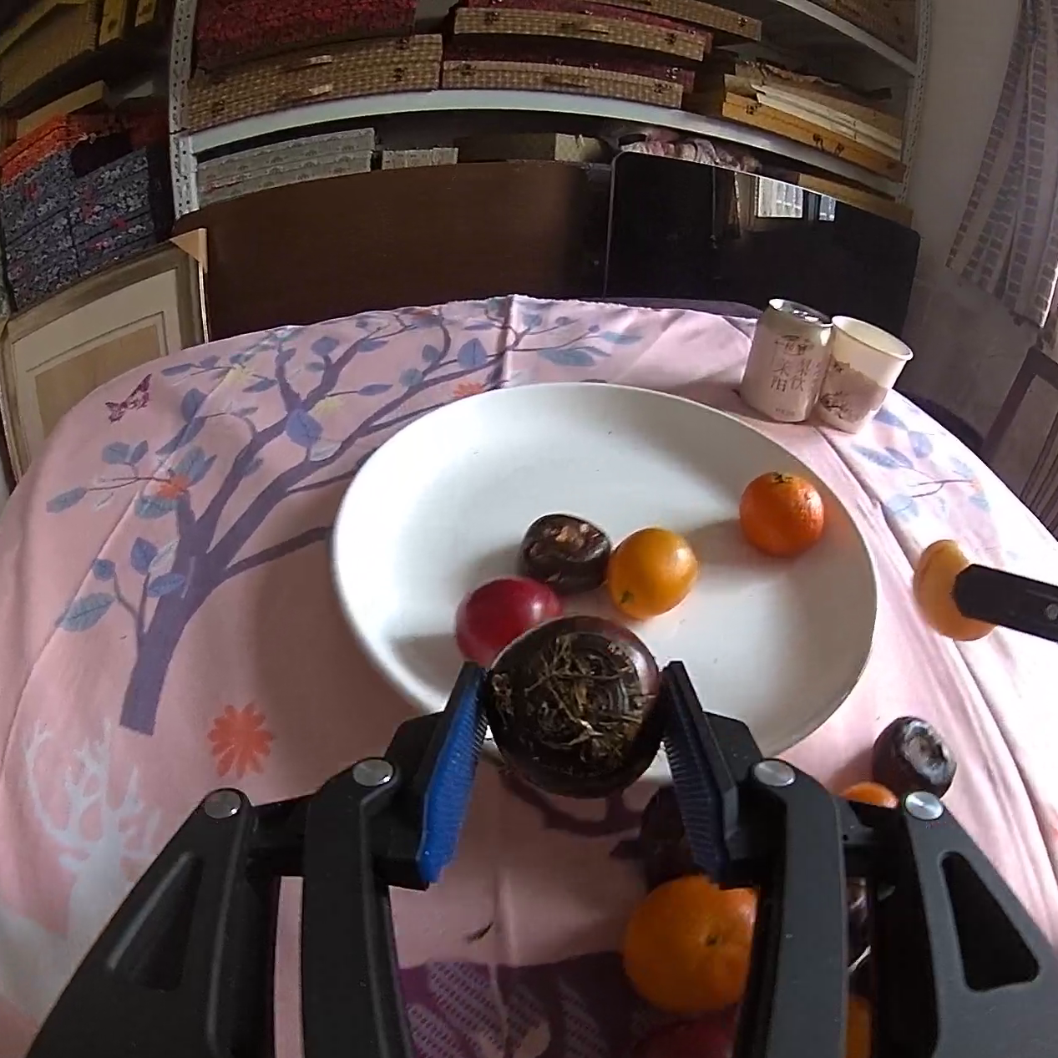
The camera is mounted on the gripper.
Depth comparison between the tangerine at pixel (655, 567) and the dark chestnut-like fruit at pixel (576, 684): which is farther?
The tangerine.
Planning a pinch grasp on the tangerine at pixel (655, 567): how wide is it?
0.041m.
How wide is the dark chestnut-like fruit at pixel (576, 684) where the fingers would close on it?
0.037m.
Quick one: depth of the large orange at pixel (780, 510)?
0.241m.
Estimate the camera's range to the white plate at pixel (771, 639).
0.222m.
